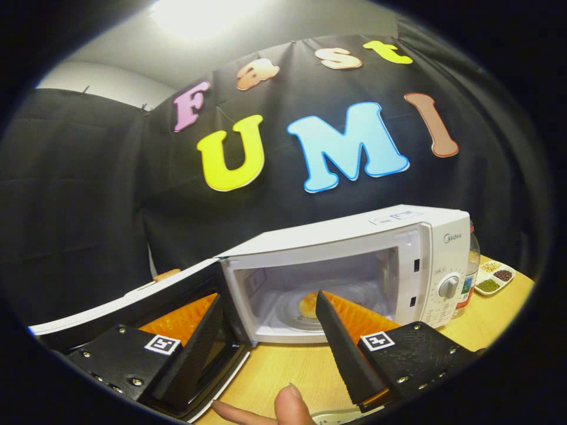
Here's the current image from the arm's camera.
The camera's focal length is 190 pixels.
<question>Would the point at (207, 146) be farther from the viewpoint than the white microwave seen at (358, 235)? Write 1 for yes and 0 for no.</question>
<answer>1</answer>
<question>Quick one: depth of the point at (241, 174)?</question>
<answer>About 670 millimetres</answer>
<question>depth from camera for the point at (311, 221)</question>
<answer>About 605 millimetres</answer>
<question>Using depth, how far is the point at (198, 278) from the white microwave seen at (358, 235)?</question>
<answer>About 214 millimetres</answer>
